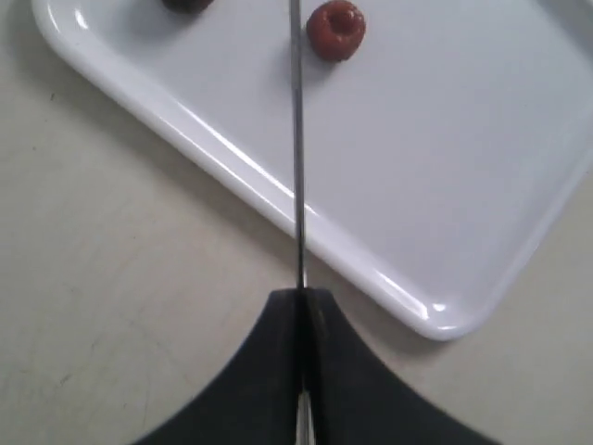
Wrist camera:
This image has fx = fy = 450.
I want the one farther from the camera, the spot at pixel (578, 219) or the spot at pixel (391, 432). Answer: spot at pixel (578, 219)
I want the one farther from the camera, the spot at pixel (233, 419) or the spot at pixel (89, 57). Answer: spot at pixel (89, 57)
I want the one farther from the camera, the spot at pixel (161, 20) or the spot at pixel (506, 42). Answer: spot at pixel (506, 42)
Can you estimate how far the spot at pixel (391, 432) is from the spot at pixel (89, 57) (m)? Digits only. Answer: 0.187
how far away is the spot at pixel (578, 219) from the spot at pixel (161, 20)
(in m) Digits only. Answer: 0.240
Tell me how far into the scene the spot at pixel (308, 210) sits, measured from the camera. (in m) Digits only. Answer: 0.218
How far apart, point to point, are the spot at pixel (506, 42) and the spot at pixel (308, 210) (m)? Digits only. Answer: 0.136
